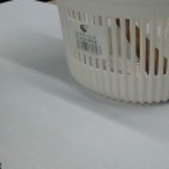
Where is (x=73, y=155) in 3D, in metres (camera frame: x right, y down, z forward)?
(-0.007, 0.052, 0.236)

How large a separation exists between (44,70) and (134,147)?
0.557 ft

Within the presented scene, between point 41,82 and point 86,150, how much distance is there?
12.8 cm

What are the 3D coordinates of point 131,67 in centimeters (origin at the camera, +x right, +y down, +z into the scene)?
(4.1, -1.4, 26.9)

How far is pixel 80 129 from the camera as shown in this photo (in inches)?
10.43

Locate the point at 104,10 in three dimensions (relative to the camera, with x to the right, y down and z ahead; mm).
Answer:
(16, -58, 252)

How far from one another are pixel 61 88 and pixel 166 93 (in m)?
0.11

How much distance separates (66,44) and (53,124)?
0.289 feet

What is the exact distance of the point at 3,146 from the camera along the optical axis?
0.25m

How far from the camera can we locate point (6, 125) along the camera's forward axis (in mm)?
277

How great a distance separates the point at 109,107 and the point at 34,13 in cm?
35.8

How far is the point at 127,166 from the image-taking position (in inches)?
8.66

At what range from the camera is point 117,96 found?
28.8cm

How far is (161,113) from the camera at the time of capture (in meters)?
0.28

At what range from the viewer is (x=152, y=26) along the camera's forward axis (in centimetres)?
24.9

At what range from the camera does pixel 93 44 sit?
276mm

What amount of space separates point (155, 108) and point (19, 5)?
463mm

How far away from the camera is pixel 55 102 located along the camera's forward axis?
305 mm
